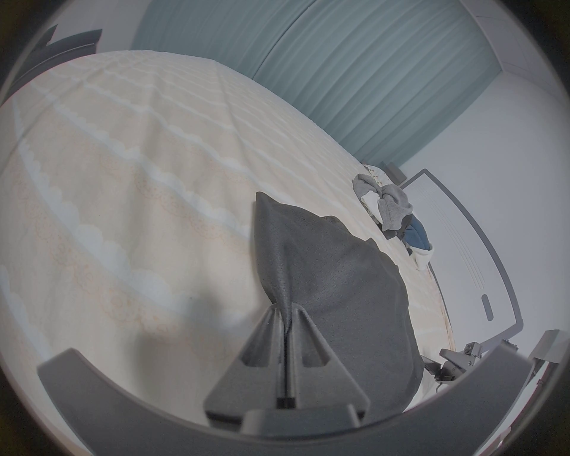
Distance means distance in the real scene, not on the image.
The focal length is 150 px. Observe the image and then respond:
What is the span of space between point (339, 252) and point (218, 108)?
317mm

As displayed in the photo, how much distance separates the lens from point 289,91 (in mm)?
1053

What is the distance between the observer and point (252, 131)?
256 millimetres

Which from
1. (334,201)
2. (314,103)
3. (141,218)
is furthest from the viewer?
(314,103)

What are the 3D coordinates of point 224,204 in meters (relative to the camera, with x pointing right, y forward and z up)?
(-0.054, 0.135, 0.021)

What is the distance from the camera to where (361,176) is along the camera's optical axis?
1.609 ft

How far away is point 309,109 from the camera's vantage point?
45.22 inches

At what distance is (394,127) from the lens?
3.709ft

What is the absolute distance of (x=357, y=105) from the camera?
41.80 inches

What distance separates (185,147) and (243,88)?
557 millimetres

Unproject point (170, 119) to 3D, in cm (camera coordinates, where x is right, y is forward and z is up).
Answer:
(-14.9, 14.7, 14.3)

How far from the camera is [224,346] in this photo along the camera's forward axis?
0.244ft

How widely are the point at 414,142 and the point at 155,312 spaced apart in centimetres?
205.4

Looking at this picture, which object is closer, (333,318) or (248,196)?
(333,318)

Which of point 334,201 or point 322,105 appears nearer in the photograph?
point 334,201

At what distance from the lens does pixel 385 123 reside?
1.123 m

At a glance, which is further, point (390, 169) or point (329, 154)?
point (390, 169)

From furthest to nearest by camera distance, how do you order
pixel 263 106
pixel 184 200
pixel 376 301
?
pixel 263 106 → pixel 376 301 → pixel 184 200

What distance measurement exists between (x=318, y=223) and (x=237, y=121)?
0.241 metres

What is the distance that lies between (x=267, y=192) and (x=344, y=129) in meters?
1.509

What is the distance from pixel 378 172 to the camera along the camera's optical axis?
109.7 centimetres

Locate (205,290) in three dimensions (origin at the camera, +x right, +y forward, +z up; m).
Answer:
(-0.050, 0.087, -0.040)

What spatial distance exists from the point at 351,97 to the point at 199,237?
1598 millimetres
